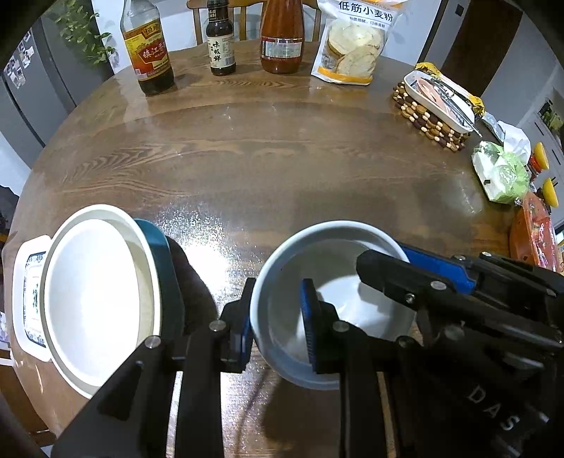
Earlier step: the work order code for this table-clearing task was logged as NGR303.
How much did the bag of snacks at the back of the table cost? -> The photo can't show what the bag cost, so I can't tell.
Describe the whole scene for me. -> A black gripper reaches over a brown wooden table, with its fingers at a white bowl. More white dishware sits on the left, and bottles and a snack bag stand along the far edge. On the right are a beaded woven item, a crumpled green and white packet and other small things.
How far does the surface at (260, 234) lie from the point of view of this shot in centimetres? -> 18.2cm
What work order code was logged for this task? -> NGR303
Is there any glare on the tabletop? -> Yes, a bright patch of light reflects off the wooden table near the middle of the photo.
